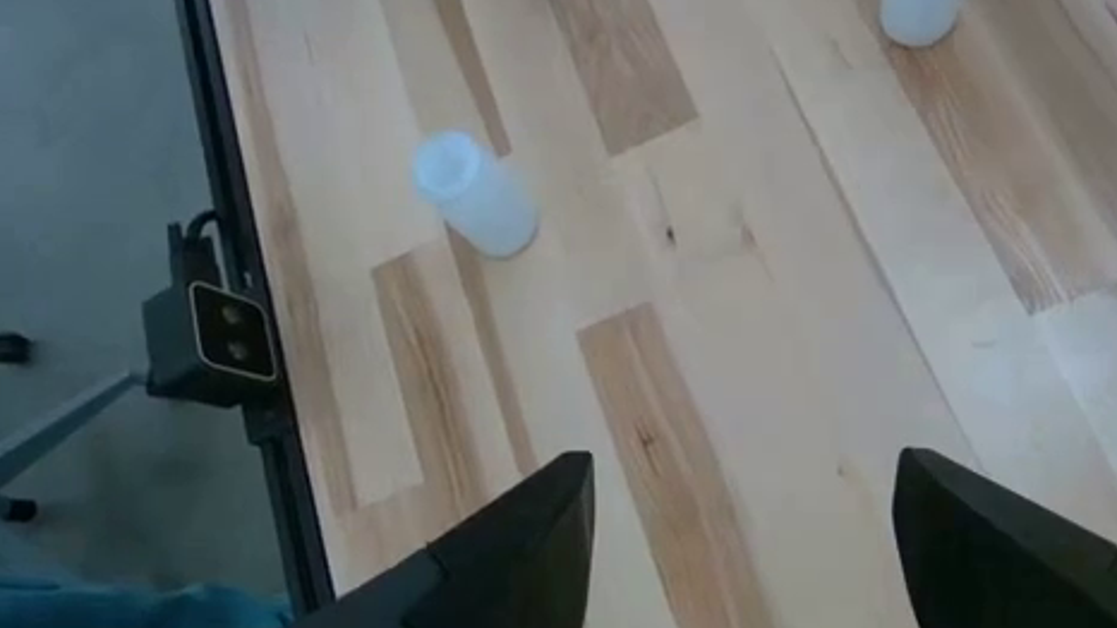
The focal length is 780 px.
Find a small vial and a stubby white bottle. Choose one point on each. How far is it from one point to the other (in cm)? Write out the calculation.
Small vial: pixel (466, 180), depth ≈ 31.2 cm
Stubby white bottle: pixel (924, 1), depth ≈ 32.2 cm
Difference across the image ≈ 20.4 cm
Depth difference = 32.2 − 31.2 = 1.0 cm
Total distance = √(difference across the image² + depth difference²) = √(20.4² + 1.0²) = 20.4 cm
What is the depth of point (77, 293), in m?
1.415
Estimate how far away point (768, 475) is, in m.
0.315
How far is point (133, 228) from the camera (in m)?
1.423
